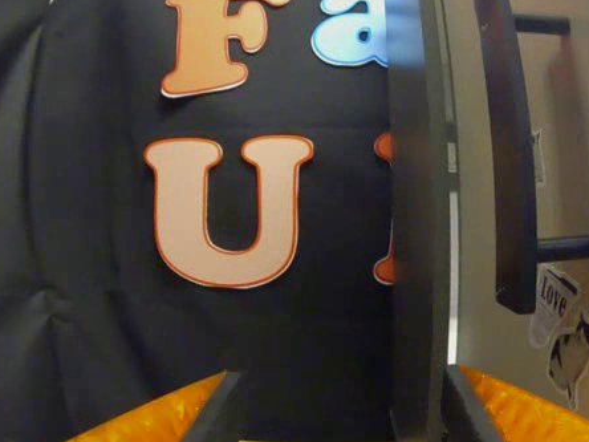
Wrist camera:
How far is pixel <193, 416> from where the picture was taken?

121 millimeters

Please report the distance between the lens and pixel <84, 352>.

740 millimeters

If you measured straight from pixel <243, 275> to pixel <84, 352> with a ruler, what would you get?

382 millimeters

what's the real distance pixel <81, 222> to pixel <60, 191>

80 millimeters

